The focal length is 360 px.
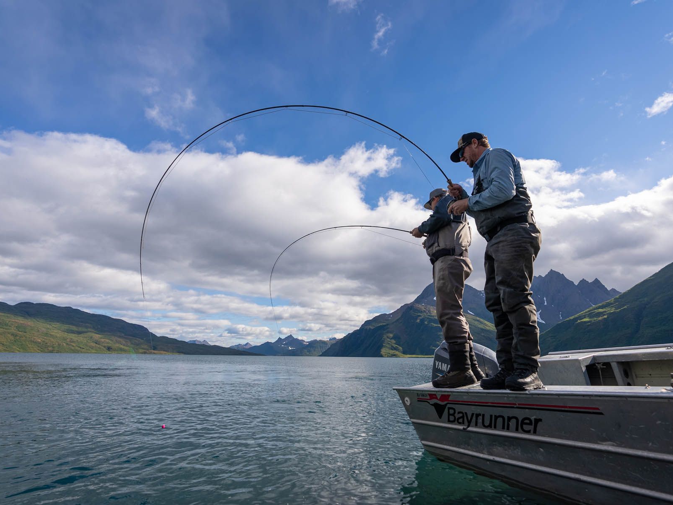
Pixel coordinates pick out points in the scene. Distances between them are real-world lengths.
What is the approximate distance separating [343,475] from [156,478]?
10.6 ft

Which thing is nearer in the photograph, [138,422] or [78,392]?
[138,422]

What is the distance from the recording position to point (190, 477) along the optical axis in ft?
20.7

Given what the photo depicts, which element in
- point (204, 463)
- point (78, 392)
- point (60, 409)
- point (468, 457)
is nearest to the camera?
point (468, 457)

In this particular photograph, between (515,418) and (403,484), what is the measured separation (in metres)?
2.38

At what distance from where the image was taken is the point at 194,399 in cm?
1806

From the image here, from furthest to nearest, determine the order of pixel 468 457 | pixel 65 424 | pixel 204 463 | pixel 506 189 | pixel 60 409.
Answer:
pixel 60 409 > pixel 65 424 > pixel 204 463 > pixel 468 457 > pixel 506 189

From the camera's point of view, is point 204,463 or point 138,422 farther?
point 138,422

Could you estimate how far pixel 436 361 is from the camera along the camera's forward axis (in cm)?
812

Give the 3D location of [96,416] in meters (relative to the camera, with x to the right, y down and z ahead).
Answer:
(-8.27, 5.66, 12.51)

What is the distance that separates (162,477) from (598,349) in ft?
30.6

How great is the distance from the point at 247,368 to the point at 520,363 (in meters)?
67.5

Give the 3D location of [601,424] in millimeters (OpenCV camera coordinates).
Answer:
(3035, 1969, 4023)

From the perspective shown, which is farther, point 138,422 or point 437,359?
point 138,422

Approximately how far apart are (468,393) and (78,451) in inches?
333

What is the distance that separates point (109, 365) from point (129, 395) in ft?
212

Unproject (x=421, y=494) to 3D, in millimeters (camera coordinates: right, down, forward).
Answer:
(1328, 3755, 5528)

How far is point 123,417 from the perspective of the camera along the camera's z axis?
40.8 feet

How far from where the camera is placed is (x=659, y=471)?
365 centimetres

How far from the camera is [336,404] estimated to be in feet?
54.5

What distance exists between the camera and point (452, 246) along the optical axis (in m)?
6.21

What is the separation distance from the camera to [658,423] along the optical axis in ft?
11.8

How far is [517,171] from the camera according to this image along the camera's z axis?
201 inches
